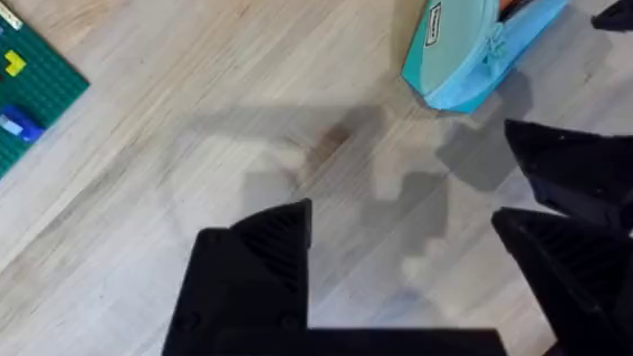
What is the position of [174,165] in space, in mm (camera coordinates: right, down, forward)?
(-130, -11, 372)

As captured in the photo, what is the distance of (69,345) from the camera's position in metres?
0.370

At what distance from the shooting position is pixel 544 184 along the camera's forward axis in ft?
0.751

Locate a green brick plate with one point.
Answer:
(3,95)

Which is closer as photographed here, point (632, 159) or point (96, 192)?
point (632, 159)

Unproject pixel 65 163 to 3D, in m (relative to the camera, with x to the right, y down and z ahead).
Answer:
(-0.227, -0.013, 0.366)

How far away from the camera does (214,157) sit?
1.225 ft

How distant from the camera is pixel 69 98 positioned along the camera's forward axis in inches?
14.27

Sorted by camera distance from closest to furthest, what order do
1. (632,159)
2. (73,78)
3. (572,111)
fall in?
(632,159)
(73,78)
(572,111)

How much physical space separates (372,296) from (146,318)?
8.34 inches

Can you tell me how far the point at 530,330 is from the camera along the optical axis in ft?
1.297

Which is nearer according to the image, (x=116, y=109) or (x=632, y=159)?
(x=632, y=159)

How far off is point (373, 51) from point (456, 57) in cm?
8.9

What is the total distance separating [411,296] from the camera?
0.387m

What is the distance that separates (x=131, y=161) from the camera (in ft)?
1.212

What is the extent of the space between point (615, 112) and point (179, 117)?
413mm

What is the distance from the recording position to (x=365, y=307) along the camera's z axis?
0.385 meters

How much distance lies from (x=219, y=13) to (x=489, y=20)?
227 mm
